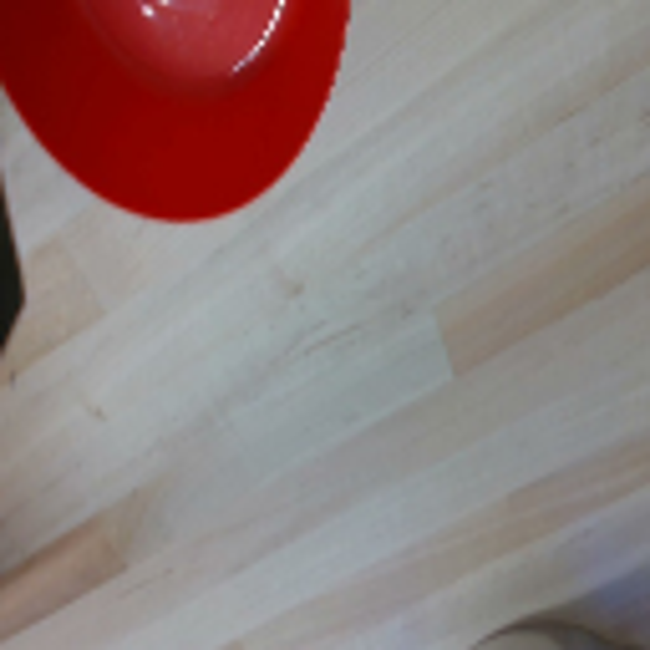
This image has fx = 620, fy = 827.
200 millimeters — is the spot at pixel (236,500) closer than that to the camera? No
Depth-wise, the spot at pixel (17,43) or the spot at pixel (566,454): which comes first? It looks like the spot at pixel (17,43) is nearer.
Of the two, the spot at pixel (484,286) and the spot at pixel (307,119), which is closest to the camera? The spot at pixel (307,119) is nearer the lens.
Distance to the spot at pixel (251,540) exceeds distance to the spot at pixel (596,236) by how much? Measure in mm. by 70 millimeters
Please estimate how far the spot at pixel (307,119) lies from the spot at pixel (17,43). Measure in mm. Around 95 millimeters.
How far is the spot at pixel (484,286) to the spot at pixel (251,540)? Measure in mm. It's about 164 millimeters.
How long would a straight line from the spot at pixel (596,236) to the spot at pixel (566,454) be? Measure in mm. Approximately 95 millimeters.
